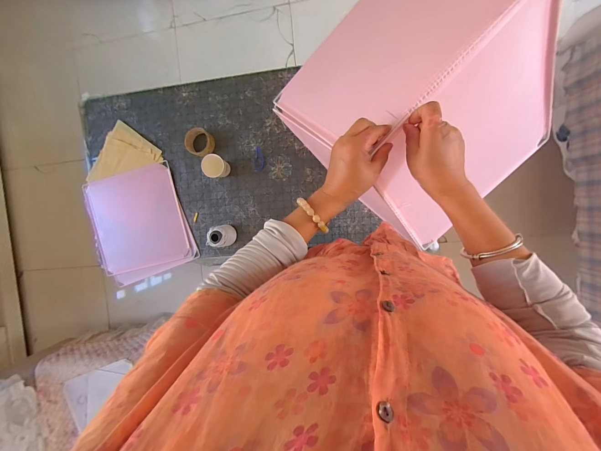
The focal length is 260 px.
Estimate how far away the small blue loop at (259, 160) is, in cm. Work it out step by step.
Opposite edges: (259, 147), (259, 171)
Physical size ≈ 8.2 cm
Size in the image = 171 − 147 = 24 px
Depth = focal length × physical size ÷ size in the image = 260 × 8.2 ÷ 24 = 88.8 cm
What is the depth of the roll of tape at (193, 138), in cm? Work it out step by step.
Opposite edges: (183, 142), (215, 142)
Physical size ≈ 10.5 cm
Size in the image = 215 − 183 = 32 px
Depth = focal length × physical size ÷ size in the image = 260 × 10.5 ÷ 32 = 85.3 cm
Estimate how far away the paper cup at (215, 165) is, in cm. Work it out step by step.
Opposite edges: (200, 166), (230, 166)
Physical size ≈ 9.7 cm
Size in the image = 230 − 200 = 30 px
Depth = focal length × physical size ÷ size in the image = 260 × 9.7 ÷ 30 = 84.1 cm
